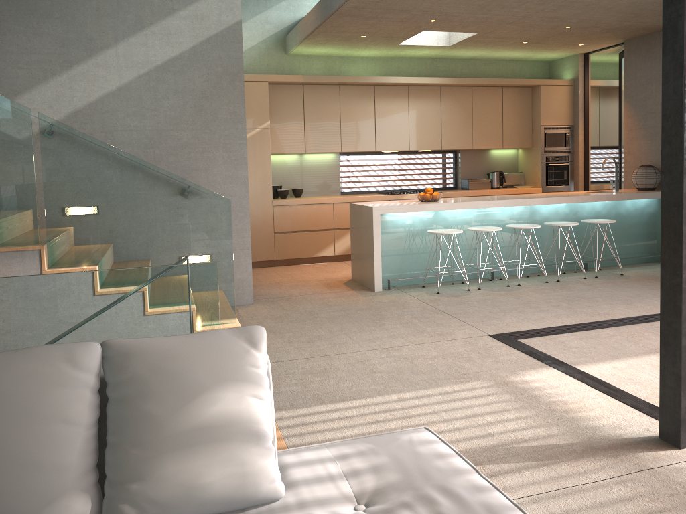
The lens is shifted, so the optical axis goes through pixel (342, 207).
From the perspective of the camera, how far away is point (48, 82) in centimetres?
522

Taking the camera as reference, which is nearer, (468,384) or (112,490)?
(112,490)

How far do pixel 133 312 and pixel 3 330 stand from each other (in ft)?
1.45

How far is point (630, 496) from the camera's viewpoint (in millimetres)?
2339

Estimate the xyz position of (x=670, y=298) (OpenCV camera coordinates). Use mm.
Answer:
(1502, 419, 2711)

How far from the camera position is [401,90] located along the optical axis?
339 inches

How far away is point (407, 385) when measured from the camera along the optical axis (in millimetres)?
3578

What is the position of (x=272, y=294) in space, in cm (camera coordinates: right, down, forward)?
(-75, 92, 626)

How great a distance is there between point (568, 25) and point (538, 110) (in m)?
2.12

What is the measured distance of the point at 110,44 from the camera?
5.35 meters

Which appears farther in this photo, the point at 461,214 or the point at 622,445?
the point at 461,214

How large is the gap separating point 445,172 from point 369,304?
434cm

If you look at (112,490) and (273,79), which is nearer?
(112,490)

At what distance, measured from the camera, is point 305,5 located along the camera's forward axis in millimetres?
8525

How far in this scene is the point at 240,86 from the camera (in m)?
5.71

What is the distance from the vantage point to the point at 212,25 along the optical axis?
5.59 meters

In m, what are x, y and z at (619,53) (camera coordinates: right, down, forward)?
(4.24, -2.36, 9.09)

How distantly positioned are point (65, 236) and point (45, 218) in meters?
0.18

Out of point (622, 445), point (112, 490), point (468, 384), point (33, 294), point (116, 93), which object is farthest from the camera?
point (116, 93)

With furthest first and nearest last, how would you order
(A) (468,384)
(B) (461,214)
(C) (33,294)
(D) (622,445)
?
(B) (461,214)
(A) (468,384)
(D) (622,445)
(C) (33,294)

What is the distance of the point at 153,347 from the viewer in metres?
1.68

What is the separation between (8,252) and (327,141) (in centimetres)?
500

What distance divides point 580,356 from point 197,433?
127 inches
